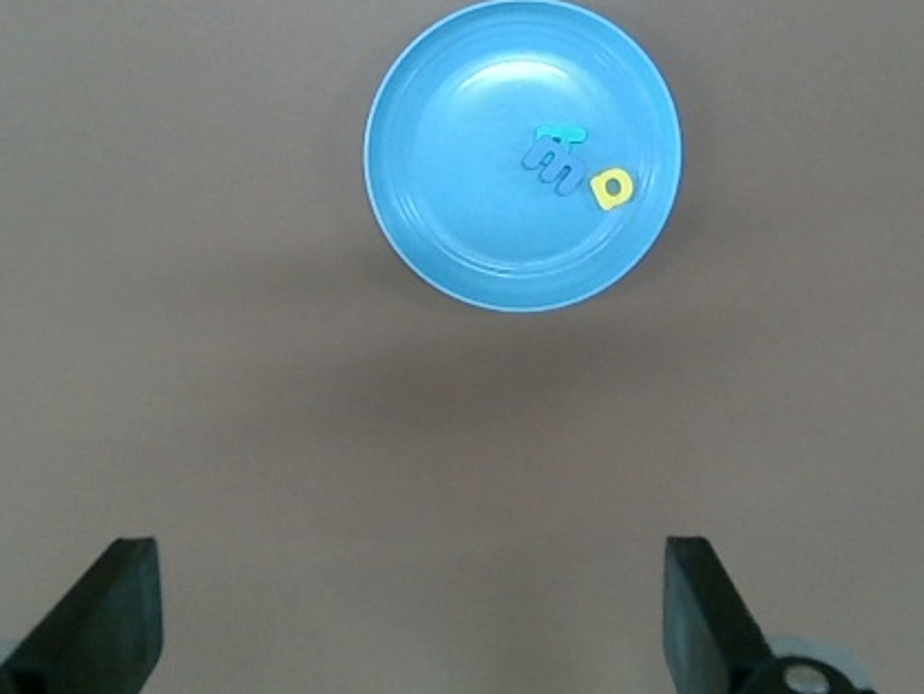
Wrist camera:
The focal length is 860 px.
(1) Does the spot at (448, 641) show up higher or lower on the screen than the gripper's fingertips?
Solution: Lower.
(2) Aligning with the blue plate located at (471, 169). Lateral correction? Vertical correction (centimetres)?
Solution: Right 1.2 centimetres and up 6.9 centimetres.
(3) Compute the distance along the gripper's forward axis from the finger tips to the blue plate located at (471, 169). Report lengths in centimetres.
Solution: 39.5 centimetres.
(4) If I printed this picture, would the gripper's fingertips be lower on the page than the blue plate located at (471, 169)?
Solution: Yes.
